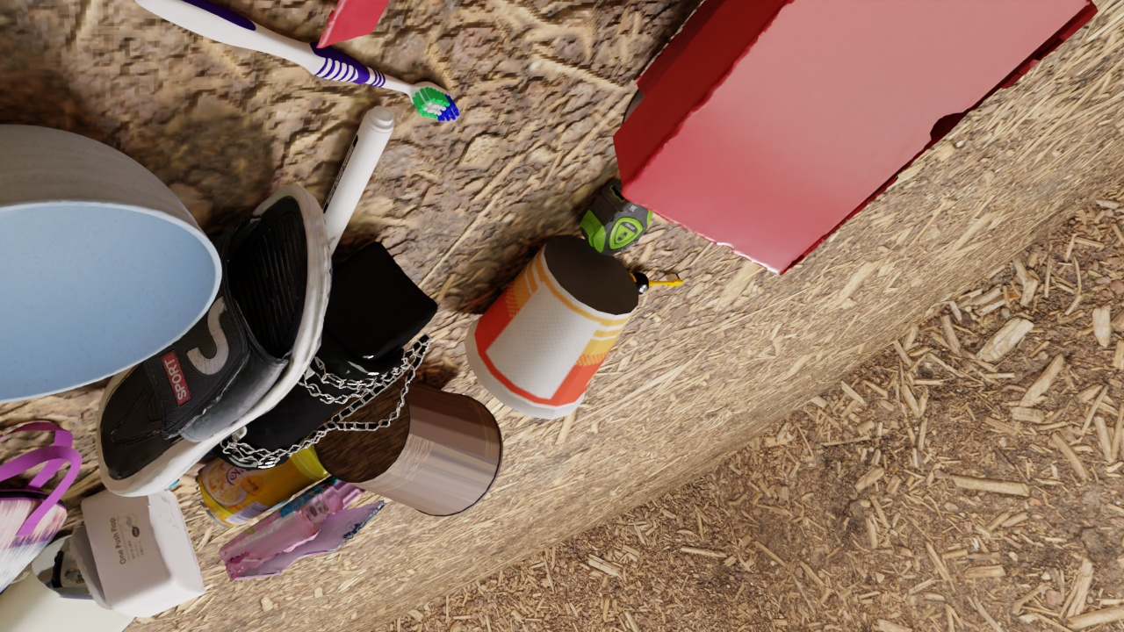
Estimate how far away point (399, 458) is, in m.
0.72
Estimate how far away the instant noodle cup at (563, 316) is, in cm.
71.1
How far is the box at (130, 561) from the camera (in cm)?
70.5
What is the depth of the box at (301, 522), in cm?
75.7
